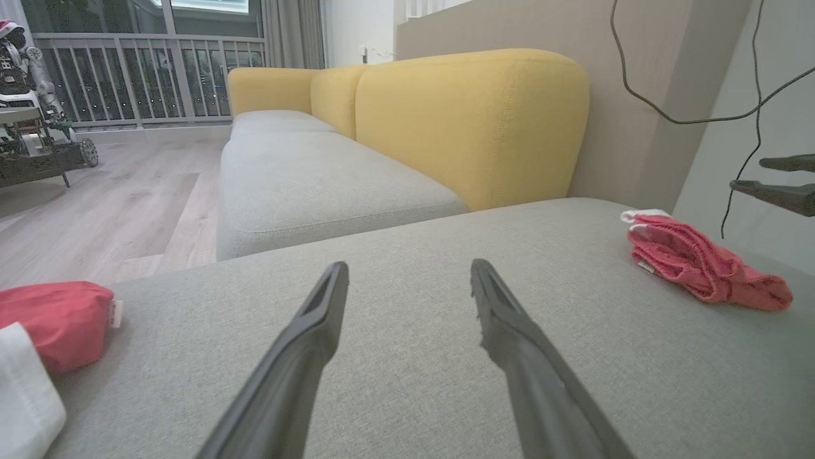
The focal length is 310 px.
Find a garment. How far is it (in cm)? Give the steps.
Pixel: (700, 264)
Edge pixels: (688, 290), (714, 243)
Span in pixels = sqrt((714 - 688)^2 + (290 - 243)^2) = 54 px
Real span ≈ 6.1 cm
Distance = focal length * real span / span in pixels = 310 * 6.1 / 54 = 35.0 cm
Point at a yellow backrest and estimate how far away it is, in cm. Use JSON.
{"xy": [471, 121], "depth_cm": 78.6}
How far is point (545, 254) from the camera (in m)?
0.422
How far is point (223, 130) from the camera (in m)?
3.383
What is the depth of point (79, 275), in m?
0.999
